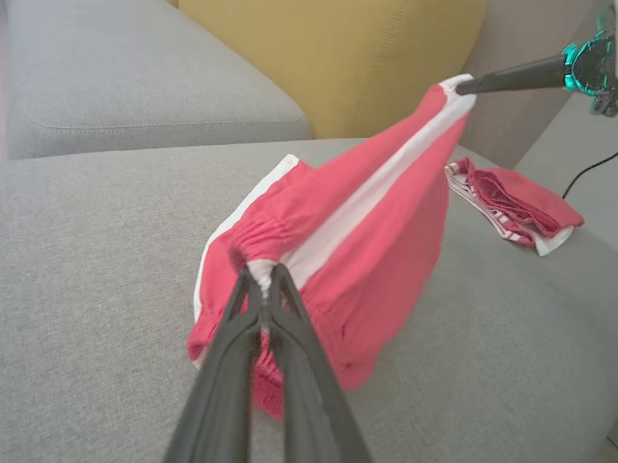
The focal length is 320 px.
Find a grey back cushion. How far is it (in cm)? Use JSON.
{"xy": [141, 84], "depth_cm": 54.8}
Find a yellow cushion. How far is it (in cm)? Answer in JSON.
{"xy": [340, 57], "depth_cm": 63.9}
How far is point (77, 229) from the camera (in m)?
0.263
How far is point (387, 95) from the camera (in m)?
0.650
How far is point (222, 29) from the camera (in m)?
1.010
